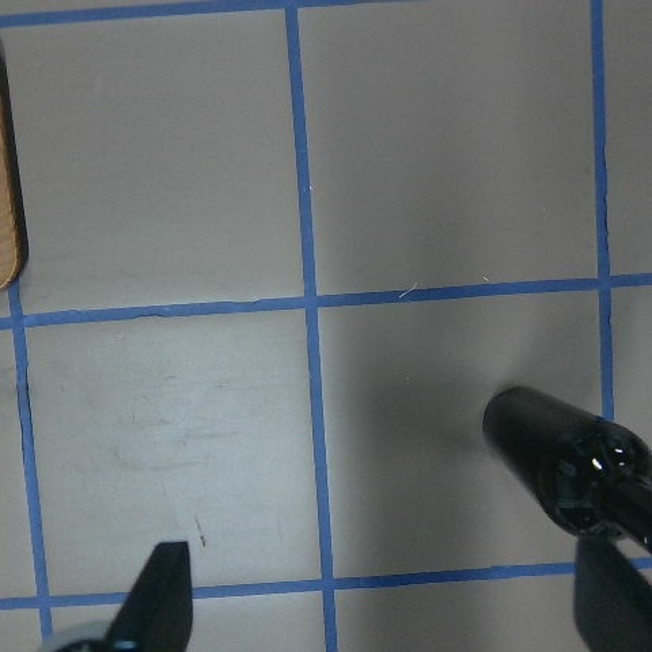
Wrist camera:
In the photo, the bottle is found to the right of the gripper.
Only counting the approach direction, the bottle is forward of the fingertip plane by 18 cm.
